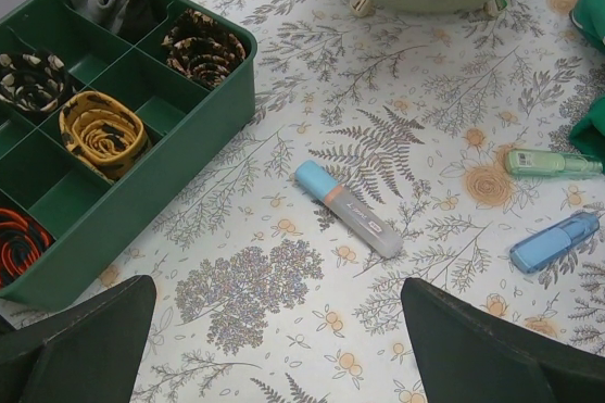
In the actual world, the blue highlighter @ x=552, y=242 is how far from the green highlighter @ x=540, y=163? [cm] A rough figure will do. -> Around 8 centimeters.
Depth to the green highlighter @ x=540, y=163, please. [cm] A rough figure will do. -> Roughly 39 centimeters from the viewpoint.
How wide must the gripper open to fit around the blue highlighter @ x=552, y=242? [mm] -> 24 millimeters, roughly.
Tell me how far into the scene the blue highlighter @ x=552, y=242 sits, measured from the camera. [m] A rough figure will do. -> Depth: 0.36 meters.
